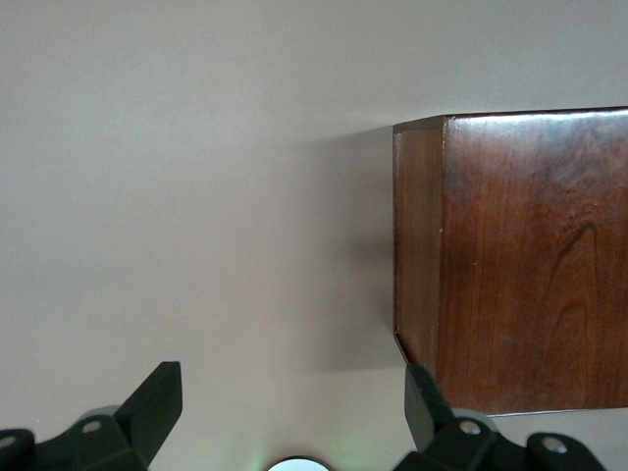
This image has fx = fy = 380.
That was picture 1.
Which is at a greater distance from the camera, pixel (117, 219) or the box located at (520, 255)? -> That would be pixel (117, 219).
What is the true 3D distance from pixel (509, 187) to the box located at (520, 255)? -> 74 millimeters or so.
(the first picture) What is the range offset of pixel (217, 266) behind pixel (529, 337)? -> Something like 188 millimeters.
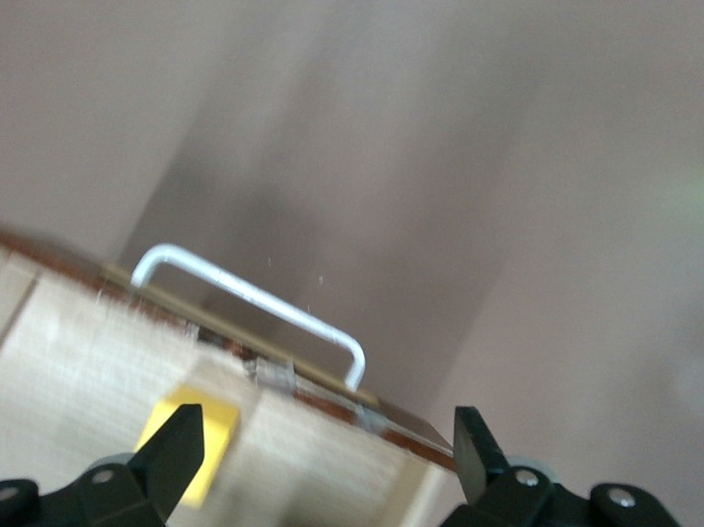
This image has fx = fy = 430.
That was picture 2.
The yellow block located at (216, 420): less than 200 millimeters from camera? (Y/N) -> N
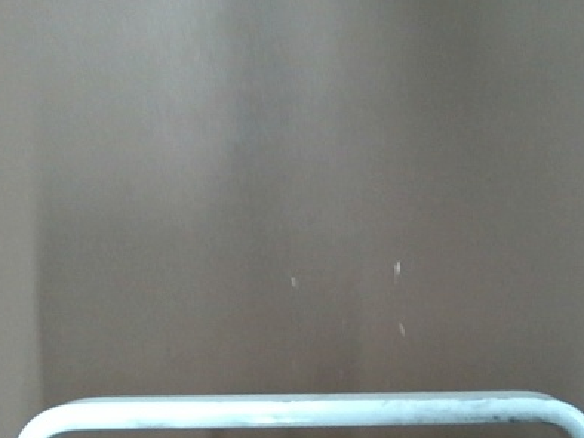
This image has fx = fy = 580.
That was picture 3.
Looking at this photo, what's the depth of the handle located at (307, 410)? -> Roughly 169 millimeters from the viewpoint.
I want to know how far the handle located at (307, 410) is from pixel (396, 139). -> Close to 173 millimeters.
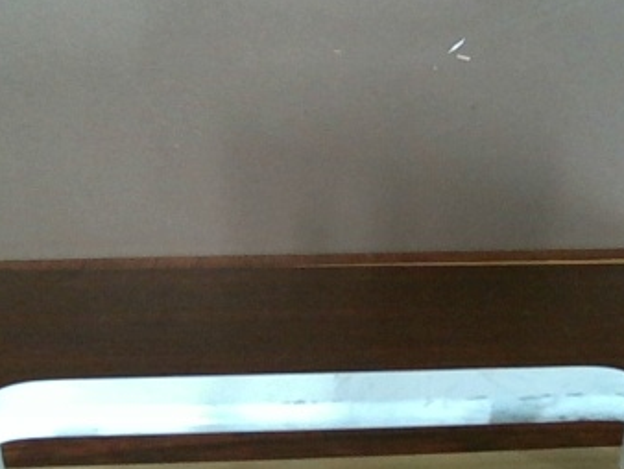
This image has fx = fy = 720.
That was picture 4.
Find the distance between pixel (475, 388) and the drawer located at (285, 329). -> About 107 millimeters apart.
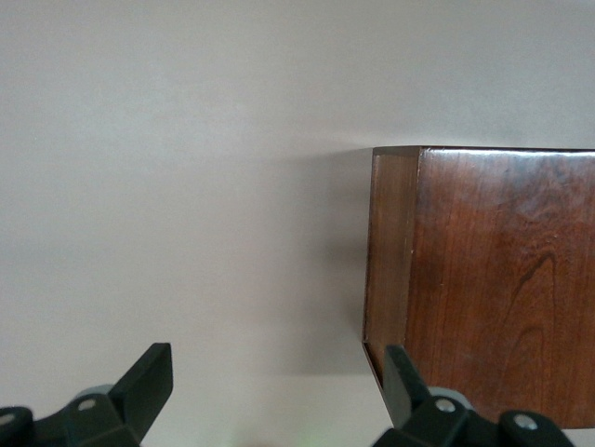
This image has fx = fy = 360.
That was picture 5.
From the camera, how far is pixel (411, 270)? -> 402 millimeters from the camera.
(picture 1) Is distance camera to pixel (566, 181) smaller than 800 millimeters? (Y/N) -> Y
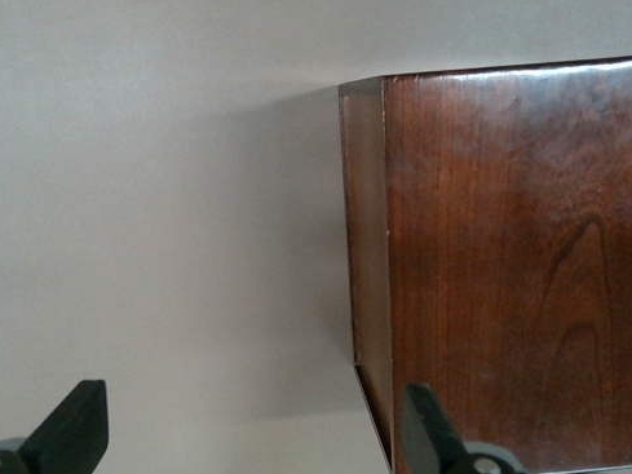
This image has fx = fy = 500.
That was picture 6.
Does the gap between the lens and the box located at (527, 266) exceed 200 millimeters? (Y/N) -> Y
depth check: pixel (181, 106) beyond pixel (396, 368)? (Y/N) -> Y
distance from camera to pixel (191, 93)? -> 539 millimeters or so.
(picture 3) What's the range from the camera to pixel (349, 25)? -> Estimated at 306 millimeters.
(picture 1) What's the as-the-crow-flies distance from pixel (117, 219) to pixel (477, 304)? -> Roughly 526 millimeters.
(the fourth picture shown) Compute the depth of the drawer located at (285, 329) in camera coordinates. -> I'd estimate 251 millimeters.
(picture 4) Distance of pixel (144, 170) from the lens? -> Roughly 293 millimeters.
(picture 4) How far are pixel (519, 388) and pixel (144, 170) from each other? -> 189 millimeters
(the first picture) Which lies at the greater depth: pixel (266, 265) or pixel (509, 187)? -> I'd go with pixel (266, 265).
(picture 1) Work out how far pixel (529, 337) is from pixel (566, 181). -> It's about 174 millimeters.
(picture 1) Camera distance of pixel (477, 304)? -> Maybe 412 millimeters.
